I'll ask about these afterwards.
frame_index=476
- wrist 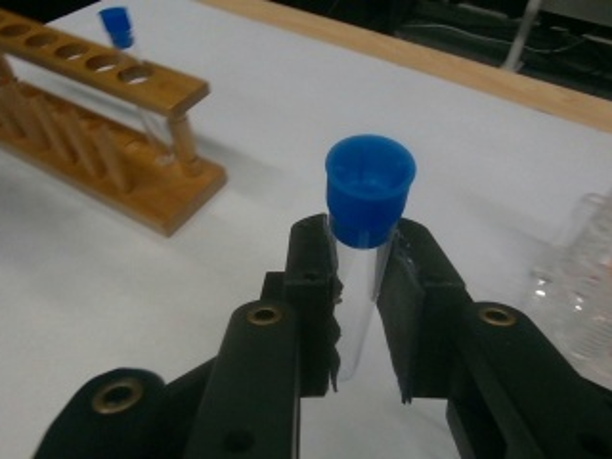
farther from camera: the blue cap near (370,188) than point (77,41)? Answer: No
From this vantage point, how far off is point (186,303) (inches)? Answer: Around 10.0 inches
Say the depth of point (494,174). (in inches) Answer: Around 13.0 inches
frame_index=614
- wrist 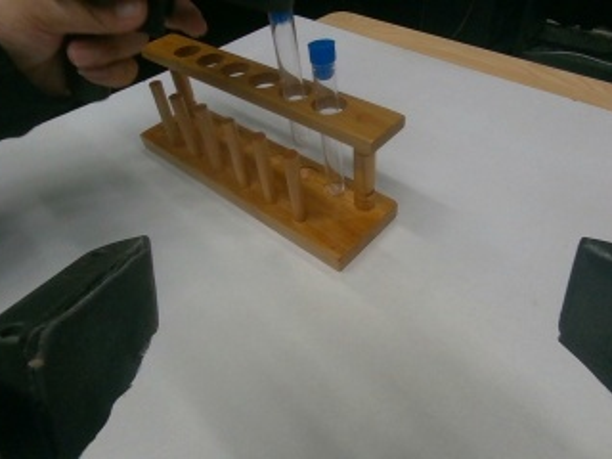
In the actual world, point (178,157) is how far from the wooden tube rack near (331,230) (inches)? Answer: Around 6.2 inches
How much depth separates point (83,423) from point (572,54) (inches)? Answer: Around 64.4 inches
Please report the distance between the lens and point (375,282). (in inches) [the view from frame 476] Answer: Around 3.3 inches
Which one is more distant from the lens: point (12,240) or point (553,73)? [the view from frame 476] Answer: Point (553,73)
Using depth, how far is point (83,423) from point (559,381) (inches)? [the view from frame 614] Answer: Around 9.1 inches
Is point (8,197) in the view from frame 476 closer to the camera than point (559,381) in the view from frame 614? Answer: No
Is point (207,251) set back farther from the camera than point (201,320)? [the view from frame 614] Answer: Yes
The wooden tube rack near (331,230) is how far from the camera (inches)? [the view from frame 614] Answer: Around 11.2 inches
